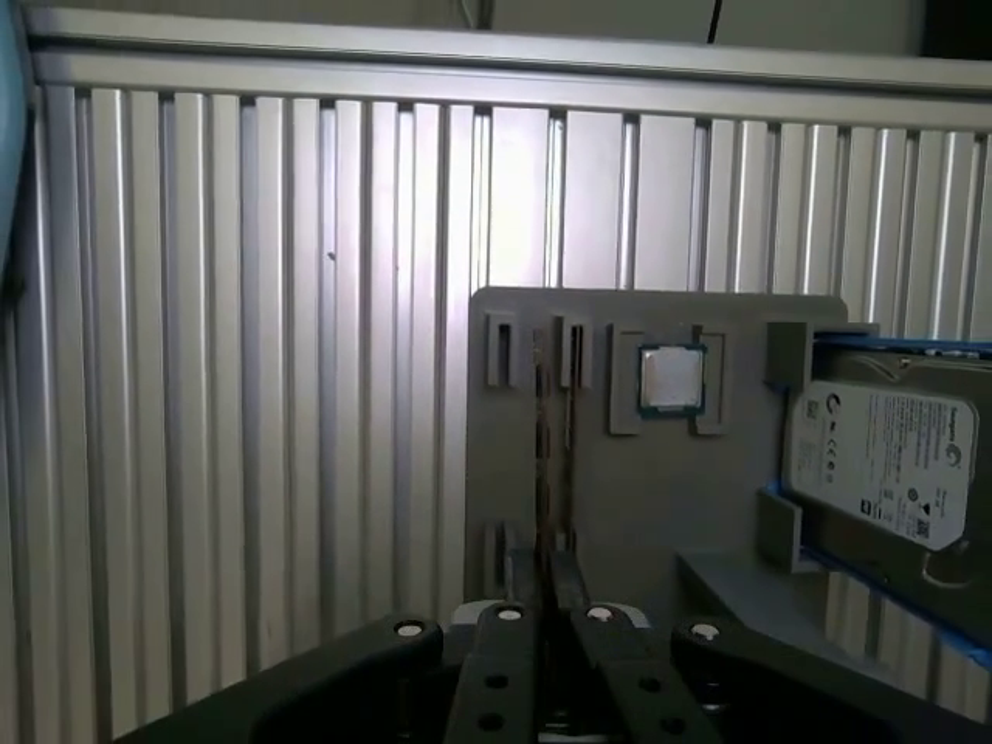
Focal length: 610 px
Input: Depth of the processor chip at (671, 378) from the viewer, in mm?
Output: 311 mm, roughly.
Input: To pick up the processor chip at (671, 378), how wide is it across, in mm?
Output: Close to 33 mm.
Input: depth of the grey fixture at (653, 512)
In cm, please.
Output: It's about 33 cm away.
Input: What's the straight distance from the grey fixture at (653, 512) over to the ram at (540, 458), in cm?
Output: roughly 7 cm
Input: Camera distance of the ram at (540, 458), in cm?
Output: Maybe 32 cm.
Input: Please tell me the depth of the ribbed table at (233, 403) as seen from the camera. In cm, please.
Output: The ribbed table at (233, 403) sits about 32 cm away.
